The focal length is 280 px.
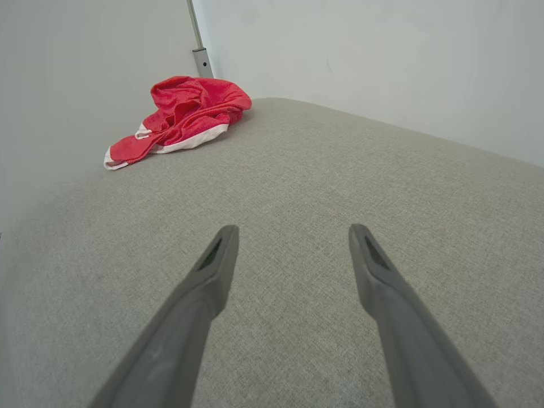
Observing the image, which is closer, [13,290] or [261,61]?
[13,290]

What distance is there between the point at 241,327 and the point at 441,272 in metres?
0.13

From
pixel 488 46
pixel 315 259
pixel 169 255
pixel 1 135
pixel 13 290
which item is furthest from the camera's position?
pixel 1 135

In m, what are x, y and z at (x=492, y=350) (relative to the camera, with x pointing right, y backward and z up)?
(0.110, -0.125, -0.074)

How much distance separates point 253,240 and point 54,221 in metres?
0.23

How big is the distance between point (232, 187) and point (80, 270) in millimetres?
143

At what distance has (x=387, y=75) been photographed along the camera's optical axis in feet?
1.59

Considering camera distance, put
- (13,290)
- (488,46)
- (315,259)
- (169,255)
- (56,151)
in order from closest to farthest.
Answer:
1. (315,259)
2. (169,255)
3. (13,290)
4. (488,46)
5. (56,151)

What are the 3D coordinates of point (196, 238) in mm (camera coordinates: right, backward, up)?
(-59, -229, -28)

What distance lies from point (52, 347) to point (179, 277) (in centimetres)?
9.5

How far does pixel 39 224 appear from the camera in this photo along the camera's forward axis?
0.31 m

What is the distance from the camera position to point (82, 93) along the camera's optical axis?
748mm

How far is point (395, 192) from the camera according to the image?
0.23 metres

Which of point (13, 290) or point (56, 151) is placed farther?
point (56, 151)

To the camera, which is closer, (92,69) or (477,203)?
(477,203)

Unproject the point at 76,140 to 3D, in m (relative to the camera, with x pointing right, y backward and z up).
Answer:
(-0.523, -0.784, 0.171)

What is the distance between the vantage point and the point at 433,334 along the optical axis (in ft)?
0.19

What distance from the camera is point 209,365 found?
156mm

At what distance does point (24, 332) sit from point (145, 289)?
0.325ft

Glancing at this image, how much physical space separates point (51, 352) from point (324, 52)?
62.1 cm

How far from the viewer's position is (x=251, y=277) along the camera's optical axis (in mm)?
189

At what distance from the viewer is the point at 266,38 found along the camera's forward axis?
687 mm

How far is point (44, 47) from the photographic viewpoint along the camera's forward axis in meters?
0.67
